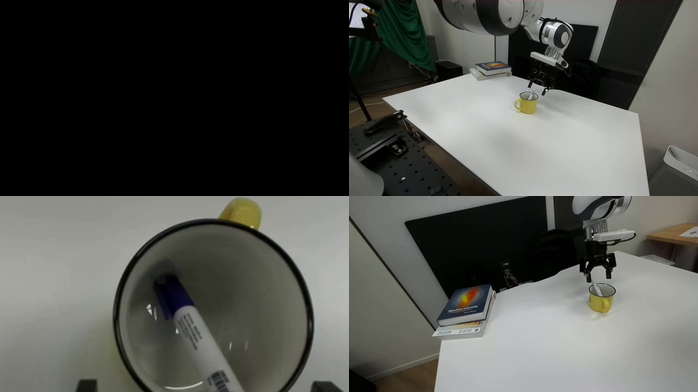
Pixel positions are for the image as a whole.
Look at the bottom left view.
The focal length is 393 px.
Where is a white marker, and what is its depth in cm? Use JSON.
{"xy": [213, 362], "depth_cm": 18.4}
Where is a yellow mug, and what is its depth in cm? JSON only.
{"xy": [260, 288], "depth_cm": 20.8}
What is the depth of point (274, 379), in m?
0.191
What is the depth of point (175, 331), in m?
0.261
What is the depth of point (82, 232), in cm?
26.7
